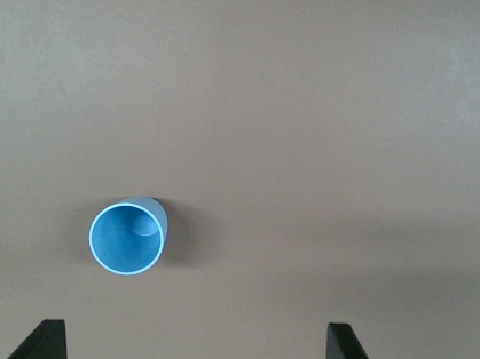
Q1. Locate the cup with one point.
A1. [127, 239]

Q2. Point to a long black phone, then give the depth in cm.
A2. No long black phone in view, so I can't say.

